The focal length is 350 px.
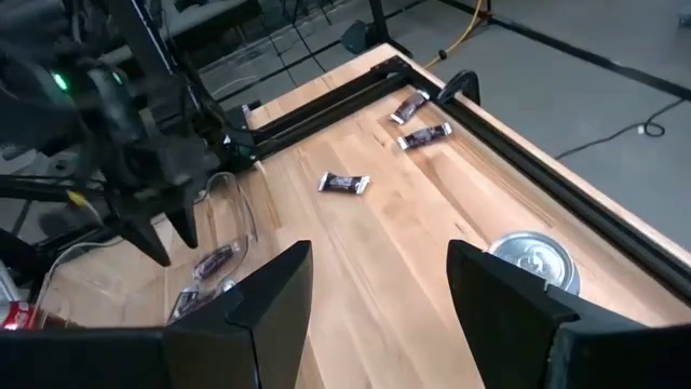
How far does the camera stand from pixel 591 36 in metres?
1.932

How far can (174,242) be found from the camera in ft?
1.816

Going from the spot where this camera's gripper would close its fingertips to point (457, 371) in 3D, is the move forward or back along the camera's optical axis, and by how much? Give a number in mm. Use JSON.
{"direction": "forward", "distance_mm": 209}

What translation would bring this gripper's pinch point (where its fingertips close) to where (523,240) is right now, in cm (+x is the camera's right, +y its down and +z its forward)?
(11.2, 1.5, 14.2)

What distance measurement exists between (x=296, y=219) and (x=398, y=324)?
0.714 ft

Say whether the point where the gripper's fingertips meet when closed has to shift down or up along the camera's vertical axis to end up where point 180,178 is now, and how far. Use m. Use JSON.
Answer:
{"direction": "up", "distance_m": 0.034}

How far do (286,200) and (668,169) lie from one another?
148.5 cm

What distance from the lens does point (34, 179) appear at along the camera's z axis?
52.9 centimetres

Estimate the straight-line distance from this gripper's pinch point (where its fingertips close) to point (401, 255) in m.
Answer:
0.315

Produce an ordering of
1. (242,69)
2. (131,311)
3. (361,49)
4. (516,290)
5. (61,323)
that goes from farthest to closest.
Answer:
(242,69), (361,49), (131,311), (61,323), (516,290)

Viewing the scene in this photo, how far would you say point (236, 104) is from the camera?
2705mm

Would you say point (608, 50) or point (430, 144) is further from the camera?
point (608, 50)

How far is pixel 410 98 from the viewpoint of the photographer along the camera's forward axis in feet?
1.972

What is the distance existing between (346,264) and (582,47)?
2.125m

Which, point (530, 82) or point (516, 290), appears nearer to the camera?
point (516, 290)

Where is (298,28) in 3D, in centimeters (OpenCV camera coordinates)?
(-51.3, -156.2, 329.4)

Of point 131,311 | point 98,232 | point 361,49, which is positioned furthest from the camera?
point 361,49

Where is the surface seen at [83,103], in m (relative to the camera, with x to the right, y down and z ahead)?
(-0.218, -0.073, 0.280)

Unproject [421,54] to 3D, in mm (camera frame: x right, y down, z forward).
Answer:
(463, -938, 2351)

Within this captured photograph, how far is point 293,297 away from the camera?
81 millimetres

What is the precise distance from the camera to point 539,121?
5.380ft

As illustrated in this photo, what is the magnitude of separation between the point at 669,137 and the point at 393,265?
1.572 metres

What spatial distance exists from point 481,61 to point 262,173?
6.287 feet

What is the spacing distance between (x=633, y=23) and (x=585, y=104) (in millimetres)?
731

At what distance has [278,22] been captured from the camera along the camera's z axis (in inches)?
129.99

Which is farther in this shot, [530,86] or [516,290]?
[530,86]

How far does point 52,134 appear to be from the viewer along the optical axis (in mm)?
268
